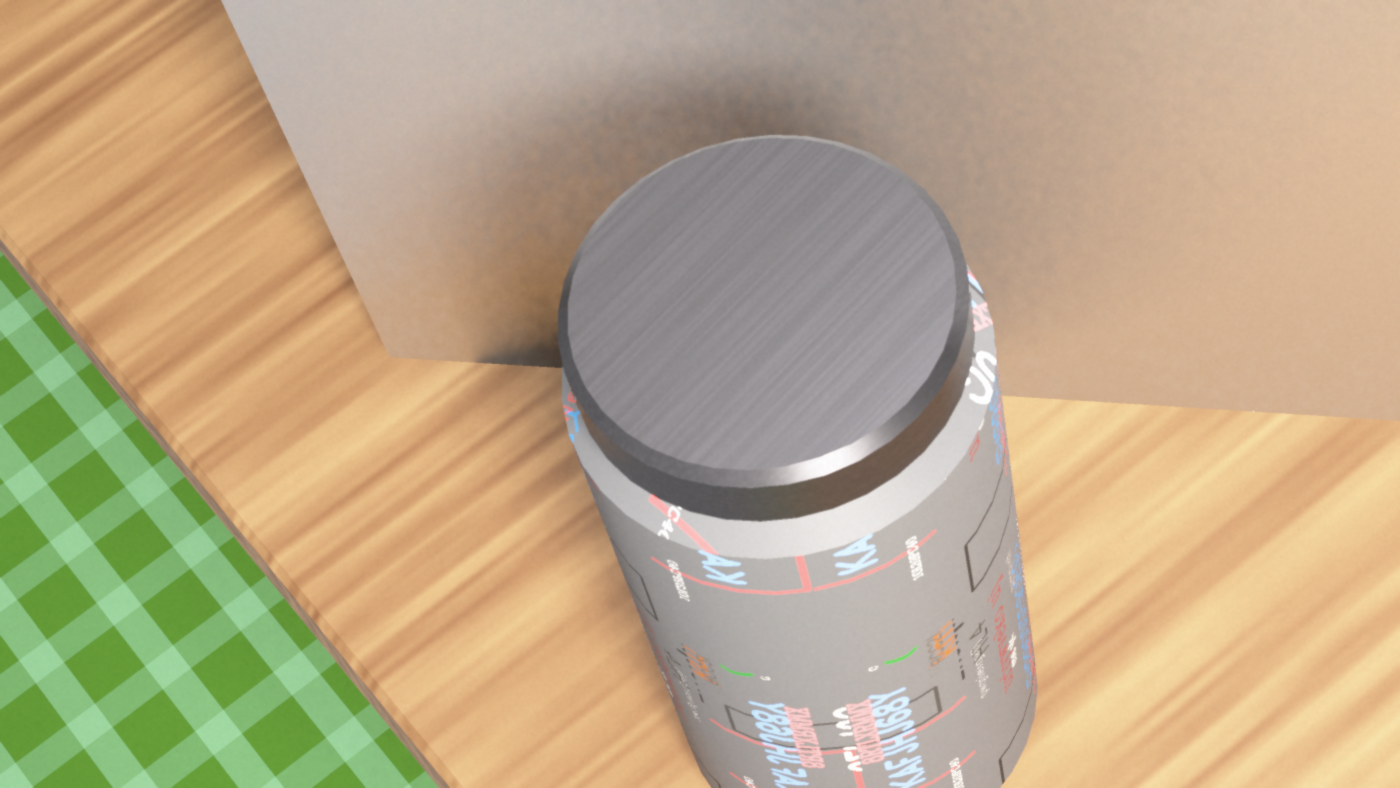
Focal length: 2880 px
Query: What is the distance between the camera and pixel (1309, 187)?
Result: It's about 52.9 cm away.
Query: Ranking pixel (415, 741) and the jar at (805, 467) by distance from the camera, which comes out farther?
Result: I'd go with pixel (415, 741).
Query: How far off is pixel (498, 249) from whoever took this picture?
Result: The depth is 59.5 cm.
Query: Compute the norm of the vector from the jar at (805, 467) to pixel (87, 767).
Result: Straight line: 120.0 cm.
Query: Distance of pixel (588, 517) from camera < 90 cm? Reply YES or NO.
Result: YES
